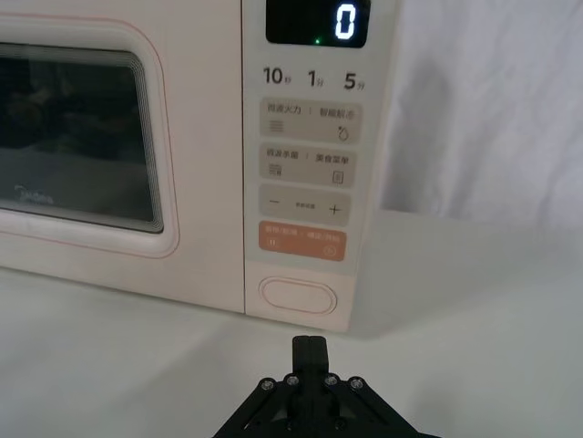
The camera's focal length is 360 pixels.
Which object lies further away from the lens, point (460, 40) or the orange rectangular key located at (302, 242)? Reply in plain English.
Comparing point (460, 40) with the orange rectangular key located at (302, 242), the object at greater depth is point (460, 40).
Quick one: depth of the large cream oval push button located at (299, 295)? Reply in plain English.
From where the picture was taken, the large cream oval push button located at (299, 295) is about 26.3 centimeters away.
